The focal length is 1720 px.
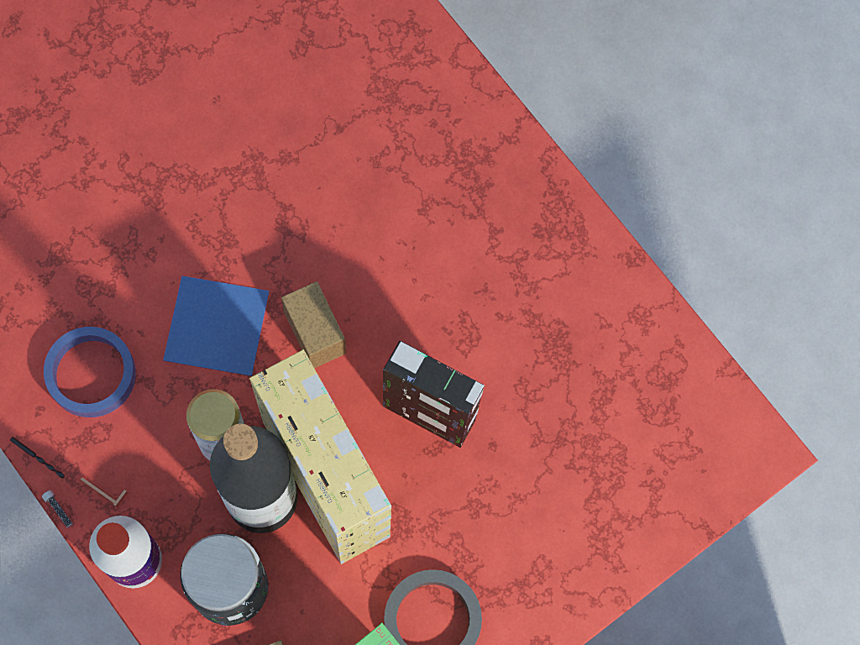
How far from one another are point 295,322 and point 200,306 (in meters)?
0.128

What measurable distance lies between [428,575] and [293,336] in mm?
303

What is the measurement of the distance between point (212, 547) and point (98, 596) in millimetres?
970

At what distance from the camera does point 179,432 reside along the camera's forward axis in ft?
6.075

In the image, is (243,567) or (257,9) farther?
(257,9)

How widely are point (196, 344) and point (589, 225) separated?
455mm

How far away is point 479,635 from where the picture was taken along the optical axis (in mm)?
1779

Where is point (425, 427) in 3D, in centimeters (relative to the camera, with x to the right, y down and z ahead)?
(-0.5, 11.3, 185.2)

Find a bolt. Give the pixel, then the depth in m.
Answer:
(56,507), 1.817 m

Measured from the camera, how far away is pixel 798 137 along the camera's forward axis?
9.296 ft

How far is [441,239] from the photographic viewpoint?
1.919 meters

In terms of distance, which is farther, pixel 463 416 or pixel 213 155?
pixel 213 155

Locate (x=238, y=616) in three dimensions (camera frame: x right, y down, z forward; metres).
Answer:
(-0.193, 0.295, 1.729)

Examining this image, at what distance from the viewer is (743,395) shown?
1881mm

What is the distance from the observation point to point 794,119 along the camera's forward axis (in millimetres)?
2842

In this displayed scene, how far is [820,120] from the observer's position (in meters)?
2.843

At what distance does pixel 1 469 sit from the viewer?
264.7 centimetres

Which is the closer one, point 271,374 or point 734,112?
point 271,374
